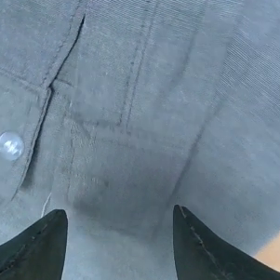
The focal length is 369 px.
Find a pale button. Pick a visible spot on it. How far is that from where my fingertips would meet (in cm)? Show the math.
Where the fingertips would meet: at (119, 216), depth ≈ 14.9 cm
Pale button: at (9, 143), depth ≈ 15.5 cm
Forward = object depth - fingertip depth = 15.5 - 14.9 = 0.6 cm
Right of the fingertips ≈ -4.6 cm
Down from the fingertips ≈ -3.0 cm
Distance = √(forward² + right² + down²) = √(0.6² + (-4.6)² + (-3.0)²) = 5.5 cm
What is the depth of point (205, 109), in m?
0.130
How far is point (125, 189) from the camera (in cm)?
15.1
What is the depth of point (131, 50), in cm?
12.6
